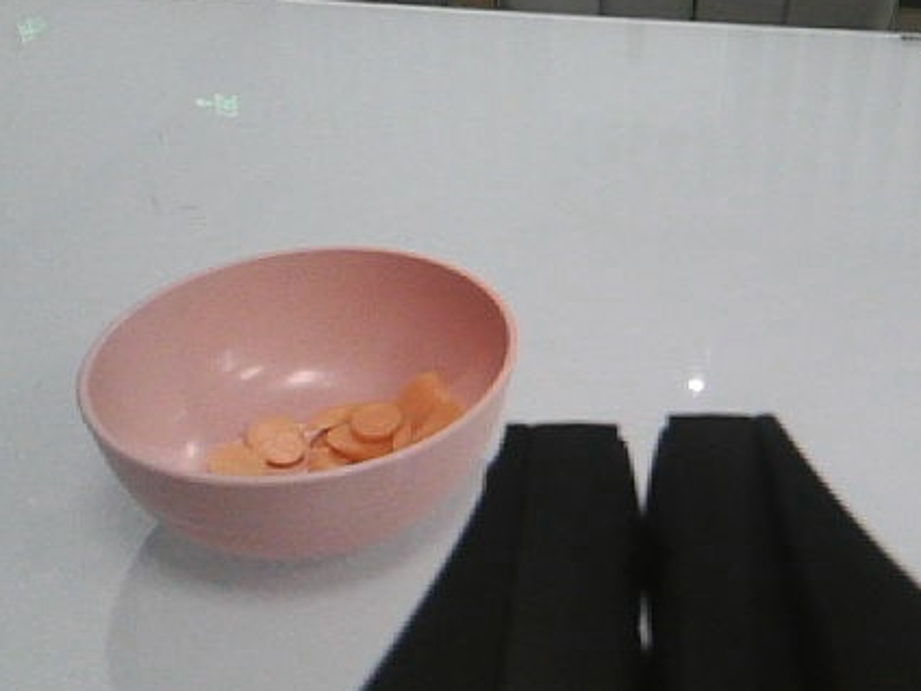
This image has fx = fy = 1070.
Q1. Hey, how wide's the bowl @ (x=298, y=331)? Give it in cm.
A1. 12.4 cm

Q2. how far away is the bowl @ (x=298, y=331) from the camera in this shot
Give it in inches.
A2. 16.1 in

